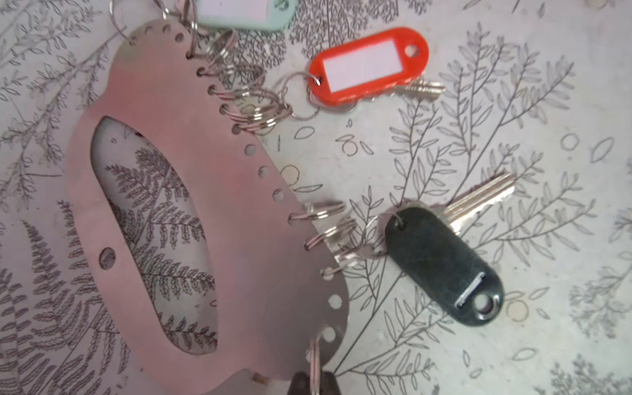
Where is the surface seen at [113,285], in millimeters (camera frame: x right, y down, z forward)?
(-83, 34, 136)

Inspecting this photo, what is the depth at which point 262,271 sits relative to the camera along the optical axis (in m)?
0.12

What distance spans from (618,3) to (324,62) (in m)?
0.12

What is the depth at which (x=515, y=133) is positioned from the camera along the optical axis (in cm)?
12.8

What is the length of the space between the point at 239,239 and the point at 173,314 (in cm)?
4.1

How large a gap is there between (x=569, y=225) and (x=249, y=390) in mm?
133

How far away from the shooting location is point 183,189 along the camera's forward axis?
140mm

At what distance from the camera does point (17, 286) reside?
142 millimetres

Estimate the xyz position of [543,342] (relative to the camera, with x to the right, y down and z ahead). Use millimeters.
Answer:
(81, 48, 118)

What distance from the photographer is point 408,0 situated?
0.460 ft

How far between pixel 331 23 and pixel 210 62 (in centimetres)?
5.4

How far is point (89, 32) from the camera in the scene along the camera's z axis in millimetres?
155

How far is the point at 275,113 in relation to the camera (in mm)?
140

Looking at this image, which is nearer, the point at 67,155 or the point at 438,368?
the point at 438,368

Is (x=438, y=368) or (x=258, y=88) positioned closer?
(x=438, y=368)

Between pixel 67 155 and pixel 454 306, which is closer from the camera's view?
pixel 454 306

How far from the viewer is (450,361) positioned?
0.395 feet

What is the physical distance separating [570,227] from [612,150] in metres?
0.03

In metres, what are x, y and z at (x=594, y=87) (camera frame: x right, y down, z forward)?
(0.107, -0.039, 0.127)

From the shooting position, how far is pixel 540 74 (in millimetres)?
130

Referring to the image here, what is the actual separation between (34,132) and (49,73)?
27 millimetres
